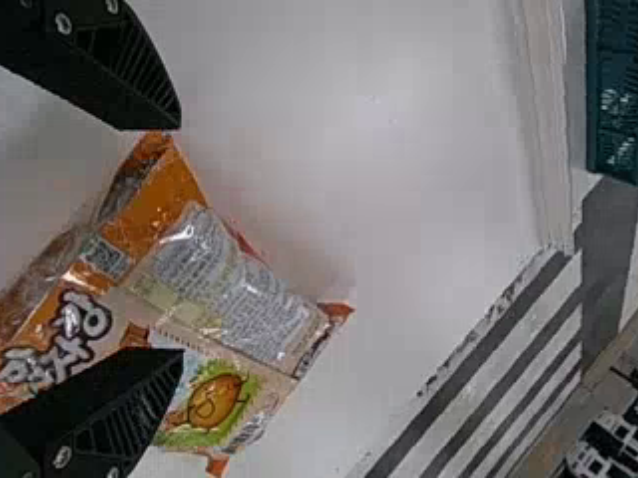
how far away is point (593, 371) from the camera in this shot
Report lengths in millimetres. 5459 millimetres
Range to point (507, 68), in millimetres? 411 millimetres
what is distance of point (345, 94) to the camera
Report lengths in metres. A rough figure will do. 0.33 metres
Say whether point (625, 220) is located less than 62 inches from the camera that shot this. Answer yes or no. no
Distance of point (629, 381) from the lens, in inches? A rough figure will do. 217 inches
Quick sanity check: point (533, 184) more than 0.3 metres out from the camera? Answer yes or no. yes
